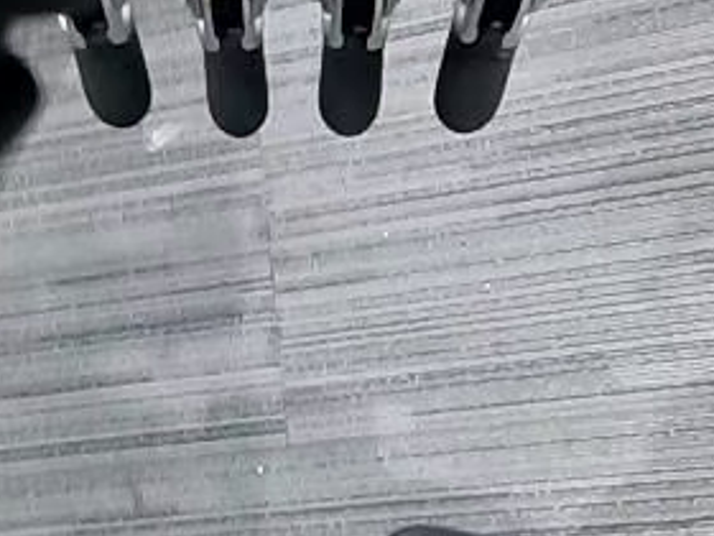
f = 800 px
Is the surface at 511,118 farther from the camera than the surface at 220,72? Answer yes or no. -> yes
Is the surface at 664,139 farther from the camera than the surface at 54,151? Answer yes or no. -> no
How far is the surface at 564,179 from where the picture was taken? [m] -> 0.61
